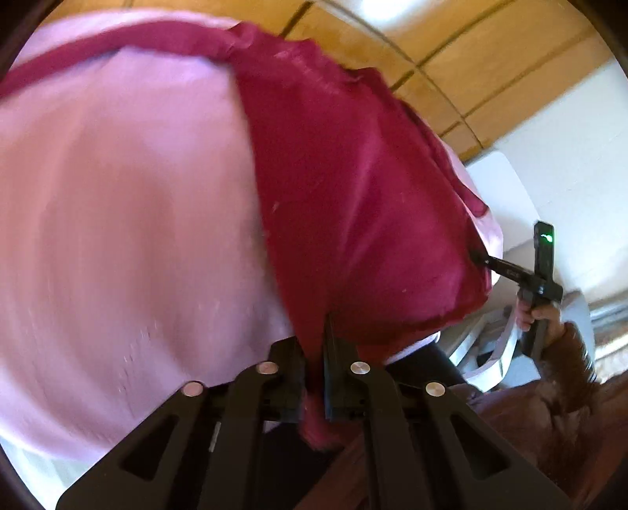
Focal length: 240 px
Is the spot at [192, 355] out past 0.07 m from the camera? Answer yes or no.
Yes

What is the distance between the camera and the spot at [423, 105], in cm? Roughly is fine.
68 cm

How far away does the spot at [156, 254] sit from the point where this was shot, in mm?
112 mm

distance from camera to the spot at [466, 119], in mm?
765 mm

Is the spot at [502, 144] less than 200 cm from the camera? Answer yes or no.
Yes

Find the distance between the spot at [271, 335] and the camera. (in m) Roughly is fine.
0.14 m

